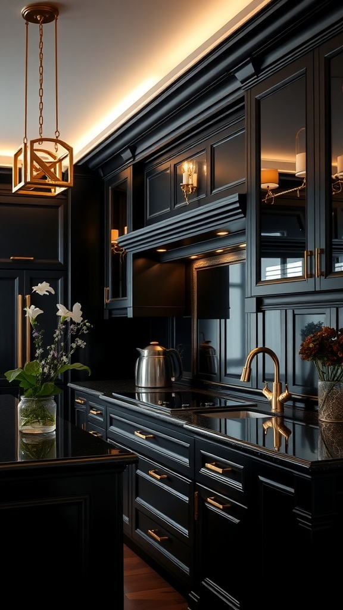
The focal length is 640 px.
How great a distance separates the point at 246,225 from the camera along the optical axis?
2980 mm

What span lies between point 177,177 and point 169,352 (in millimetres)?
1151

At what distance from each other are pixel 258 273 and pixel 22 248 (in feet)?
9.25

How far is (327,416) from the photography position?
262 centimetres

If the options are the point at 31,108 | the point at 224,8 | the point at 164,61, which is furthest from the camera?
the point at 31,108

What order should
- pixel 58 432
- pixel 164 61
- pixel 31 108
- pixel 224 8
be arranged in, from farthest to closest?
pixel 31 108, pixel 164 61, pixel 224 8, pixel 58 432

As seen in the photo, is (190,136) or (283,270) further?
(190,136)

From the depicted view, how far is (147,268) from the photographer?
15.0 ft

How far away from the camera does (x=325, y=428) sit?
2.53 m

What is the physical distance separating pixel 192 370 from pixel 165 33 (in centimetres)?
220

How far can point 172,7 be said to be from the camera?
3016 mm

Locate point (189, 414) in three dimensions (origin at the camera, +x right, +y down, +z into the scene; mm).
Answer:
(86, 534, 3109)

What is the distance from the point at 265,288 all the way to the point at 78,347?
260 centimetres

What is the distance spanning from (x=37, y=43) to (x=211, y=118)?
1012mm

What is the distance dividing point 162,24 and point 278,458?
88.0 inches

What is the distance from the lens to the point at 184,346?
466 cm

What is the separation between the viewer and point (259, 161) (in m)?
2.86

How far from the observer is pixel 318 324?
3123 millimetres

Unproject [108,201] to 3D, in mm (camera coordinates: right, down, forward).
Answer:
(-513, -836, 5152)

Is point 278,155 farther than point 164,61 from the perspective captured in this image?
No

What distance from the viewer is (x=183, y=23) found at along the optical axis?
125 inches

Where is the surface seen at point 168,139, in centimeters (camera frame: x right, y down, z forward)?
(-2, -104, 399)

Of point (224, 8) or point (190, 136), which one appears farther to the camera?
point (190, 136)
